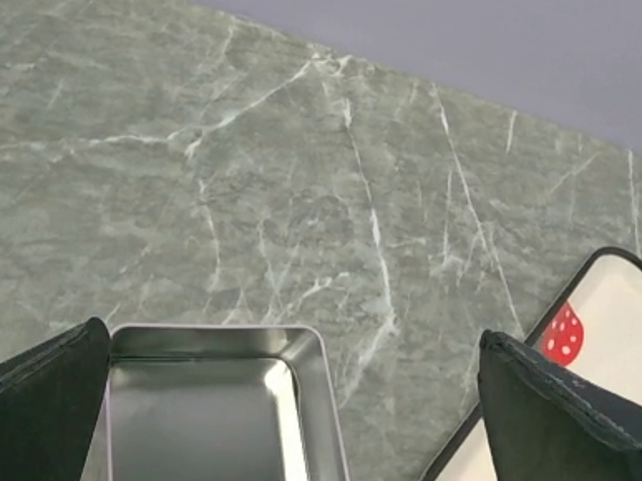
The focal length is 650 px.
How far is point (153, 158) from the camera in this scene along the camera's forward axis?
0.44 meters

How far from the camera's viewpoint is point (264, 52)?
1.762 ft

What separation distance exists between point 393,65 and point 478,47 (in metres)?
0.08

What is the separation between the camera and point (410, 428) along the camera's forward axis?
1.328 feet

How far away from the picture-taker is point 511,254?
528 millimetres

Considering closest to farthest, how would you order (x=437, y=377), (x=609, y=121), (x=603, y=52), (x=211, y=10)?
(x=437, y=377), (x=211, y=10), (x=603, y=52), (x=609, y=121)

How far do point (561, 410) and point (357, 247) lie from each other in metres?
0.37

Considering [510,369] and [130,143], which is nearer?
[510,369]

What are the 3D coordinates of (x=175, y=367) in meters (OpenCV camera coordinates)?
(-0.082, 0.071, 0.360)

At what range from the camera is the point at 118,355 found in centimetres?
34.6

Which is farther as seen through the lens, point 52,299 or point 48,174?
point 48,174

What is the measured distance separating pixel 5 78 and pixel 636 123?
0.58 meters

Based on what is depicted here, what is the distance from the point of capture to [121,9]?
1.634ft

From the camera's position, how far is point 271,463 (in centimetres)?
35.4

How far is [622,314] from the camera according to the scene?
54.0 centimetres

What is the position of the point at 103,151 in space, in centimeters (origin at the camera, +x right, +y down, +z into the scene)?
(-14.1, -5.8, 42.3)

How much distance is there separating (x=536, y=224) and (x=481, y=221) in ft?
0.19

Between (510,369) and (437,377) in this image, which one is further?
(437,377)

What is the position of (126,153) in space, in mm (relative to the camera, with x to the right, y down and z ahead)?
(-128, -57, 429)

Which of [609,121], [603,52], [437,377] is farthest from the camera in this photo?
[609,121]

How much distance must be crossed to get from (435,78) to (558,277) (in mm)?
215

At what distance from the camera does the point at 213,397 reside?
36.1 cm

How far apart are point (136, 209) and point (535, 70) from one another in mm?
393
